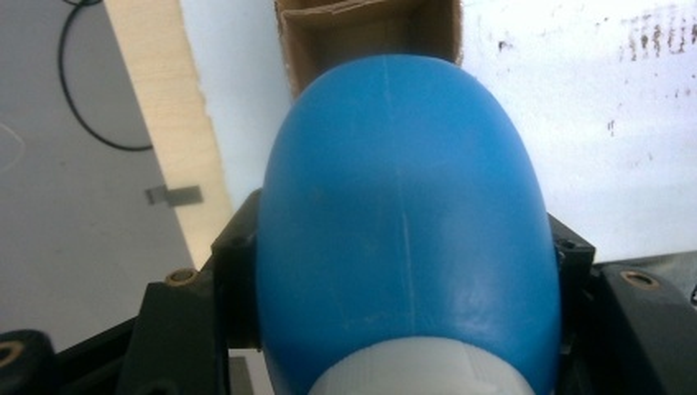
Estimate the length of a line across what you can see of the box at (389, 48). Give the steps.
Real size ≈ 9.8 cm
Edge pixels: (283, 48), (459, 48)
Apparent size = 459 - 283 = 176 px
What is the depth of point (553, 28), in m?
0.34
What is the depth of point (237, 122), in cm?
38.0
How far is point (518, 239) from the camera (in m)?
0.07
